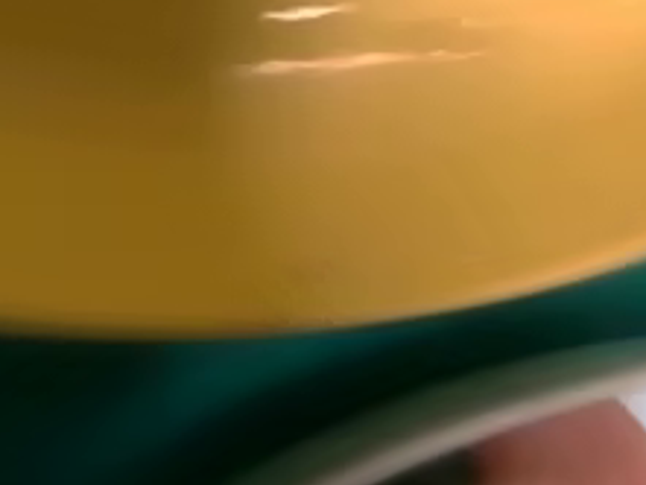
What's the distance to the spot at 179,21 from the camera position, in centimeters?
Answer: About 8.0 cm.
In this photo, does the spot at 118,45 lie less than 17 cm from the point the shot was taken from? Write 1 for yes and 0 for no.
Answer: 1
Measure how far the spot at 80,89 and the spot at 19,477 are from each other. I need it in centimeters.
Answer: About 3.8 cm.
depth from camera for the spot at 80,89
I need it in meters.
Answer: About 0.080 m.
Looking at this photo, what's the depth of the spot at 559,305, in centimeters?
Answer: About 9.6 cm.
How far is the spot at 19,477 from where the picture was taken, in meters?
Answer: About 0.091 m.
